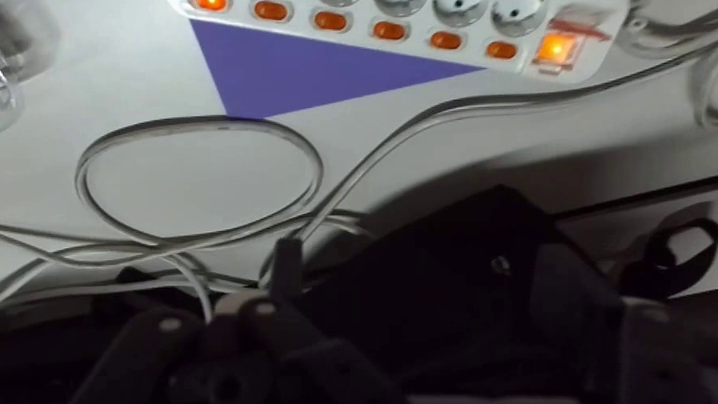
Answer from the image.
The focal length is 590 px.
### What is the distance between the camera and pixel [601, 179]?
57 cm

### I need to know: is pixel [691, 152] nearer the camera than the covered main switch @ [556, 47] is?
No

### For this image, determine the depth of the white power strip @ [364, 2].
40 cm

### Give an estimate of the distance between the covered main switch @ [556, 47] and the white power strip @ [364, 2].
14 cm

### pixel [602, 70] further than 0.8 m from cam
No

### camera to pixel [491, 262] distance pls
48 cm

